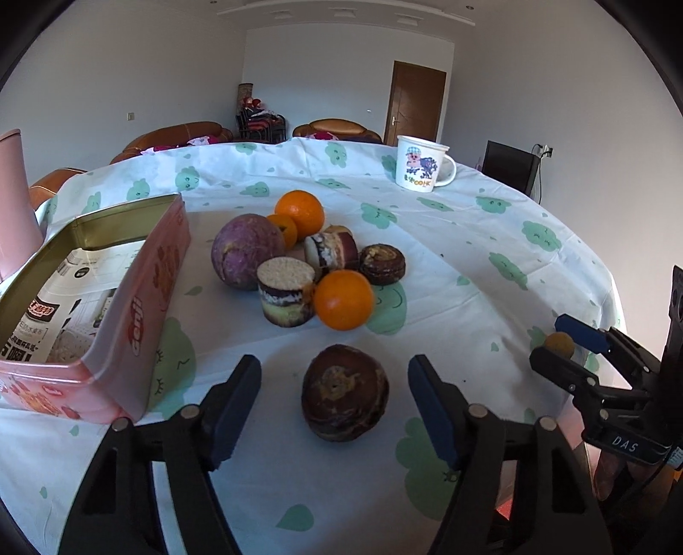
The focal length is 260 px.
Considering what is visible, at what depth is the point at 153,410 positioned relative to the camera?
0.095m

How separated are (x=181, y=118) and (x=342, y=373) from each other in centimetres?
378.8

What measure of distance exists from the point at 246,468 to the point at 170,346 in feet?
0.276

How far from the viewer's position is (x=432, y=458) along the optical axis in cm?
9.3

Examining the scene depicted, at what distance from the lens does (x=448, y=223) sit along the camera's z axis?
320mm

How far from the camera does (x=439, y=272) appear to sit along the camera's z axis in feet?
0.695

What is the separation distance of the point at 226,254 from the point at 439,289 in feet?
0.513

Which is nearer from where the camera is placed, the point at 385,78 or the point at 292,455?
the point at 292,455

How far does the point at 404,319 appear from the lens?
0.165 metres

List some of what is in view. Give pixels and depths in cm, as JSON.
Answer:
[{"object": "dark brown wrinkled fruit", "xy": [345, 395], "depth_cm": 9.3}, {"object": "open pink tin", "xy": [141, 299], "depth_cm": 11.3}, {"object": "purple round fruit", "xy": [246, 251], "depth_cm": 14.6}]

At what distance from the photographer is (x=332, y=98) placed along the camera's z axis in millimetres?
3434

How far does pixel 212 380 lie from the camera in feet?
0.380

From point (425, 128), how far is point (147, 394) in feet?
15.600

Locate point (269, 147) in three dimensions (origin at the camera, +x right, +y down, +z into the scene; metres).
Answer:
(-0.119, -0.264, 0.413)

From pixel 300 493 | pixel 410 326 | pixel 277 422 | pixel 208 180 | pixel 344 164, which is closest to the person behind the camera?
pixel 300 493

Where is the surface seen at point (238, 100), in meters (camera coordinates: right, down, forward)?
(-1.655, -3.310, 3.376)

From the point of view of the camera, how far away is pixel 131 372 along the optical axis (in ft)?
0.297

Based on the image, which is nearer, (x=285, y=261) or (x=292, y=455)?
(x=292, y=455)
